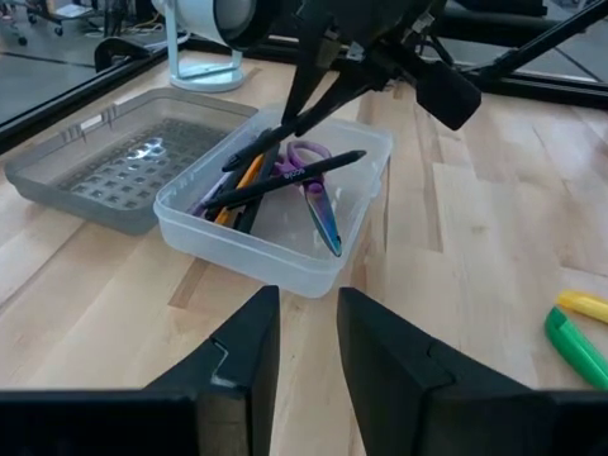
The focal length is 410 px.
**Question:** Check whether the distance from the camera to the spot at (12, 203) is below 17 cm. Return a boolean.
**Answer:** false

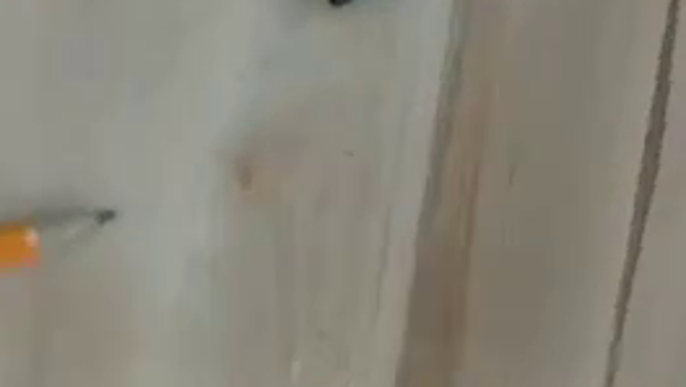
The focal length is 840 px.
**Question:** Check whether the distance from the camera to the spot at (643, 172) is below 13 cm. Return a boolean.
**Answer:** false

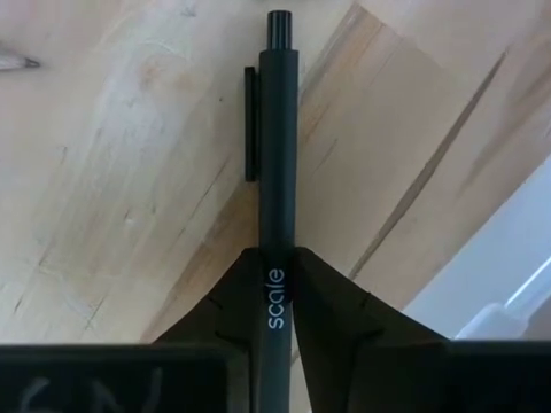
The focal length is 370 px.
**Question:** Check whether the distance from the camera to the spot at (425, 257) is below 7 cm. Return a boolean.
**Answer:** false

